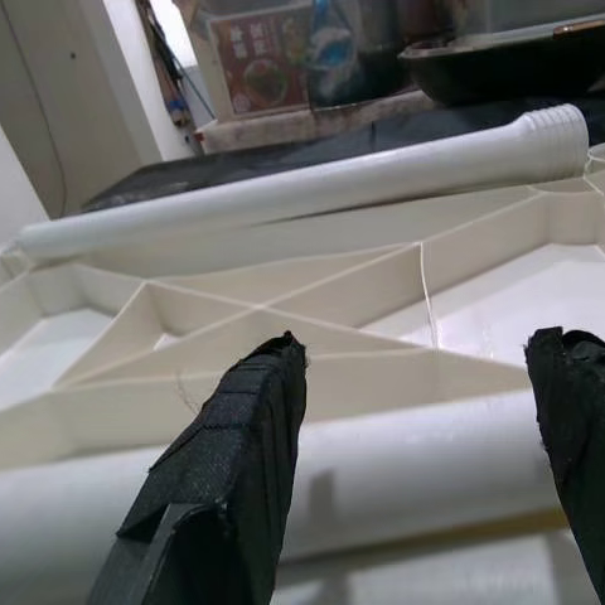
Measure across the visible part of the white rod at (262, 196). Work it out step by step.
True size: about 39.8 cm
Edges: (15, 241), (588, 137)
Size in the image = sqrt((588 - 15)^2 + (241 - 137)^2) = 582 px
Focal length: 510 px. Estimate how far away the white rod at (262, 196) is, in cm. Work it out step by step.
Depth = focal length * true size / size in the image = 510 * 39.8 / 582 = 34.9 cm
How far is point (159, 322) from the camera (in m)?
0.305
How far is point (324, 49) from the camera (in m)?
1.014
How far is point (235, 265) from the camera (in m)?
0.353
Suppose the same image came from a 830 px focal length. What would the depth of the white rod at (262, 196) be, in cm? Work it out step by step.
Depth = focal length * true size / size in the image = 830 * 39.8 / 582 = 56.8 cm
